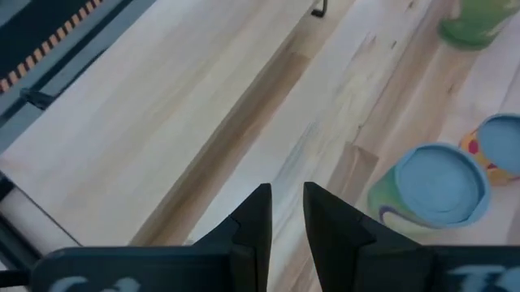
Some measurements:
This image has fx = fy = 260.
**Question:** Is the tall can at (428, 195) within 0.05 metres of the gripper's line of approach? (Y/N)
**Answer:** N

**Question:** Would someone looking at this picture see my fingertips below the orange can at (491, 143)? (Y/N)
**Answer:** Y.

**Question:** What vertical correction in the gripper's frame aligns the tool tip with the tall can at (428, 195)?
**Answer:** The up/down offset of the tall can at (428, 195) from the tool axis, in the gripper's frame, is 0.046 metres down.

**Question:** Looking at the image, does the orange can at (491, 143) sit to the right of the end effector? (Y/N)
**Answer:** Y

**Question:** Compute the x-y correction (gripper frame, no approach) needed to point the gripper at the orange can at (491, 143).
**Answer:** Go 0.215 metres to the right and 0.027 metres down.

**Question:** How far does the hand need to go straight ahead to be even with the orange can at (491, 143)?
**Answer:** Roughly 0.147 metres ahead of the tips.

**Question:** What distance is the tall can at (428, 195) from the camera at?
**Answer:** Depth: 0.198 metres.

